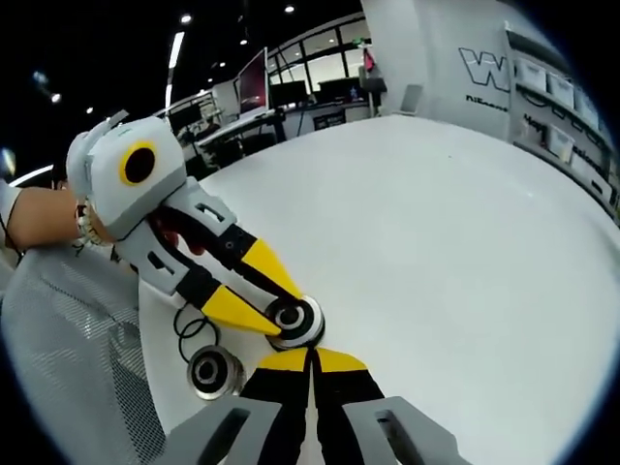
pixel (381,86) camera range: 168.2 cm
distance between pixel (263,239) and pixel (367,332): 15.1 cm
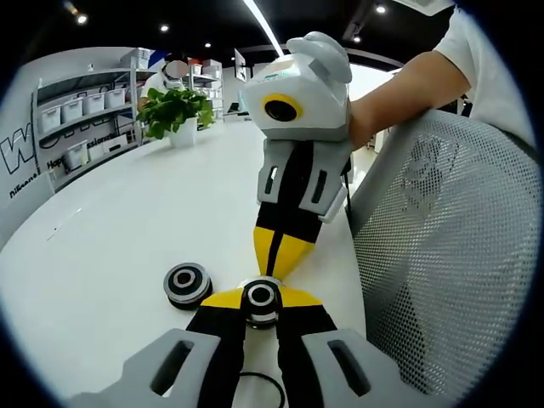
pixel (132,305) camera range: 11.4 cm
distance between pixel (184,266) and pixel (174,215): 12.9 cm
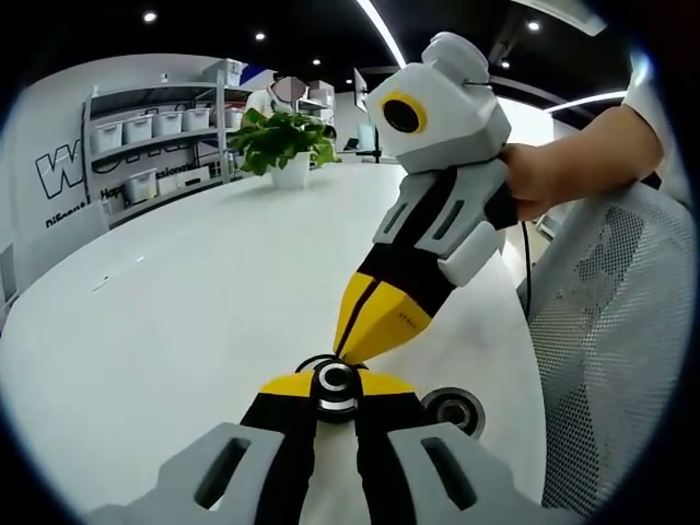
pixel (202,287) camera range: 23.6 cm
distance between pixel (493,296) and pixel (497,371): 10.3 cm
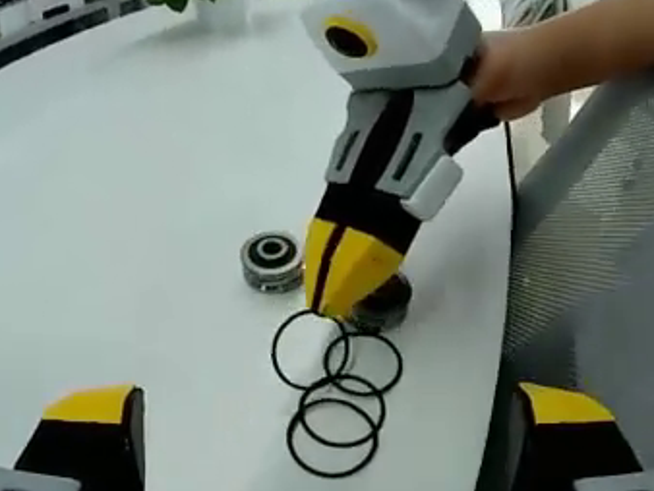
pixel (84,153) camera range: 39.5 cm
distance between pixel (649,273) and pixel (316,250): 18.7 cm
